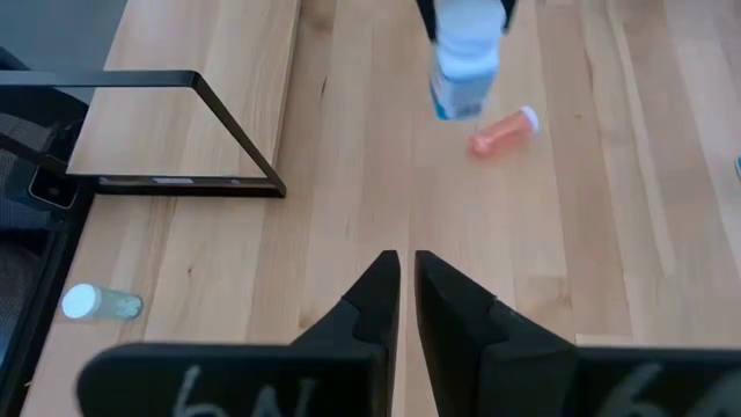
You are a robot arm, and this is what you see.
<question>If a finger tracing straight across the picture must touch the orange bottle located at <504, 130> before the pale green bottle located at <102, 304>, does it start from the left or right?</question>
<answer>right</answer>
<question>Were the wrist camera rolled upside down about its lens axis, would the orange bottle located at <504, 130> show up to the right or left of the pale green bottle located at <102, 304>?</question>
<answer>left</answer>
